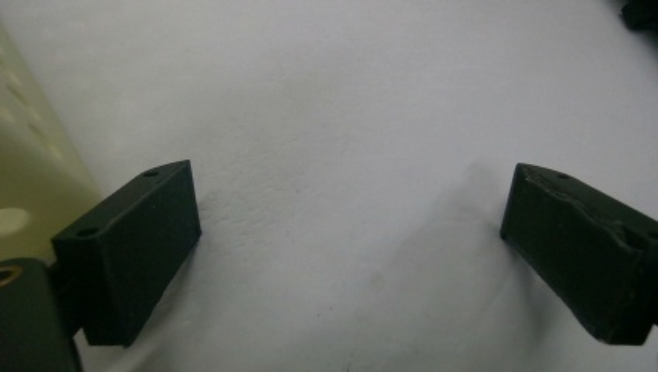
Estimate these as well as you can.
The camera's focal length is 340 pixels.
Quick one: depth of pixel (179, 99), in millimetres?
It's about 113 millimetres away.
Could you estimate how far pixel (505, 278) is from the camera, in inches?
Around 3.6 inches.
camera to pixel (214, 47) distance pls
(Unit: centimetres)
Roughly 12.4 centimetres from the viewpoint.
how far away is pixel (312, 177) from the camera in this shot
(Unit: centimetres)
It's roughly 10.2 centimetres from the lens.
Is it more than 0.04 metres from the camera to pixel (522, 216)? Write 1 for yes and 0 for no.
1
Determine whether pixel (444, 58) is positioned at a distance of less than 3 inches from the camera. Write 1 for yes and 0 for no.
0
